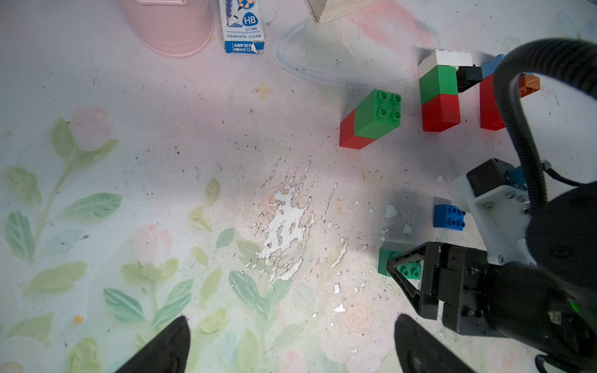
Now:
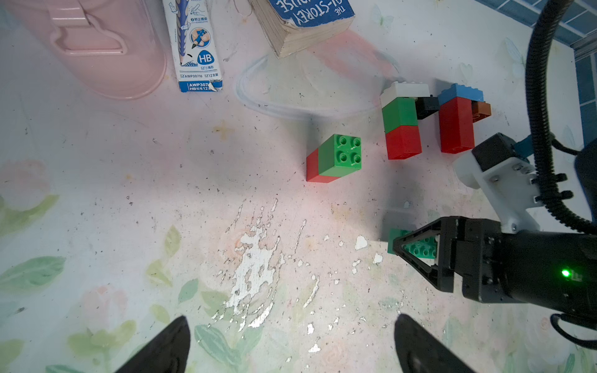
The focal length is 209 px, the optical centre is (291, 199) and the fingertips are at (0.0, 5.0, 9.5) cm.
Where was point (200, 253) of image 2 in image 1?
[237, 205]
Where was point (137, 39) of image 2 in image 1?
out of view
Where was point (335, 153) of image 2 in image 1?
[375, 108]
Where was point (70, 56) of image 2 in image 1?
[140, 4]
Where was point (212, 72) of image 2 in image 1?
[255, 34]
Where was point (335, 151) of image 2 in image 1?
[375, 105]
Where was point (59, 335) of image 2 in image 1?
[115, 263]
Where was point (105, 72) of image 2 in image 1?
[164, 25]
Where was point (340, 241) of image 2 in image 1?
[369, 208]
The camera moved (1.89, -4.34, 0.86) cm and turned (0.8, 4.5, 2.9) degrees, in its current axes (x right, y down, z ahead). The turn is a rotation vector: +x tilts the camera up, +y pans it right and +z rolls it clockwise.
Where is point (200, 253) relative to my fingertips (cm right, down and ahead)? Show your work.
Same point in image 1: (237, 205)
Lens distortion: small, but non-square pixels can throw off triangulation
Estimated depth ~ 23.6 cm
Right of the camera ~ -10.3 cm
Down from the camera ~ 5.7 cm
From the fingertips = (right, down, depth) - fingertips = (-10.3, 5.7, 23.6) - (0.0, 5.0, 9.5) = (-10.3, 0.7, 14.1) cm
Between the fingers? no
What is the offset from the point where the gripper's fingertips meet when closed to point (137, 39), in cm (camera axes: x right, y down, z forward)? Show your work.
Same point in image 1: out of view, so can't triangulate
Estimated depth ~ 18.1 cm
Right of the camera ~ -13.3 cm
Down from the camera ~ -13.0 cm
From the fingertips = (right, down, depth) - fingertips = (-13.3, -13.0, 18.1) - (0.0, 5.0, 9.5) = (-13.3, -18.0, 8.6) cm
Between the fingers? no
